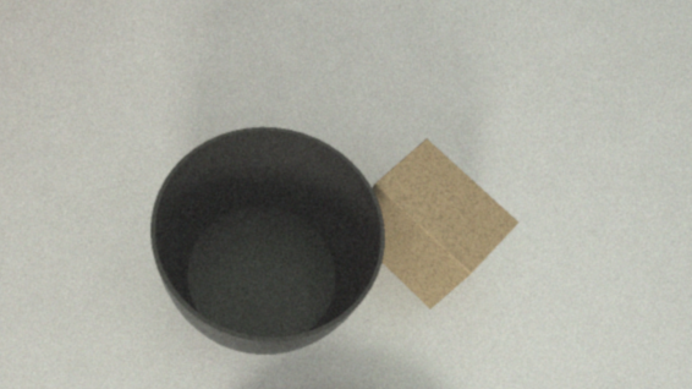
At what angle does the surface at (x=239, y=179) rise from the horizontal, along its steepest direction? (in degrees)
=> 78
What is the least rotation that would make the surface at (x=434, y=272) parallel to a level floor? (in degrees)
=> 90
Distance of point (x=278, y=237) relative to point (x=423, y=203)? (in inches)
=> 4.1
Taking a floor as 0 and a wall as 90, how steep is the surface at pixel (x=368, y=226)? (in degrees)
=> 87
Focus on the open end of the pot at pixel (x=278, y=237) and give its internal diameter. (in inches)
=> 4.8
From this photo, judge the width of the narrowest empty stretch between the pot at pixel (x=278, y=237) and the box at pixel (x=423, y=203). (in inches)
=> 0.3
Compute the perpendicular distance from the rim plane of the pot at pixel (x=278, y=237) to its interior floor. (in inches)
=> 3.0
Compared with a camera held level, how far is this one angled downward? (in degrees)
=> 61
